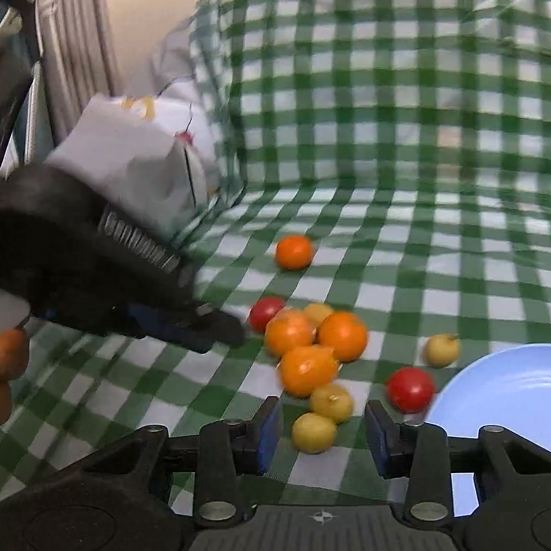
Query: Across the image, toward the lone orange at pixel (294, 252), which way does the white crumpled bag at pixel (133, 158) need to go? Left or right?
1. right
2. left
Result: 1
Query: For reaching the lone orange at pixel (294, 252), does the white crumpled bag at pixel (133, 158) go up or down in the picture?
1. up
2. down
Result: 2
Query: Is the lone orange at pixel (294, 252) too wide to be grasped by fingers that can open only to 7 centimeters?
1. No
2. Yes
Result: 1
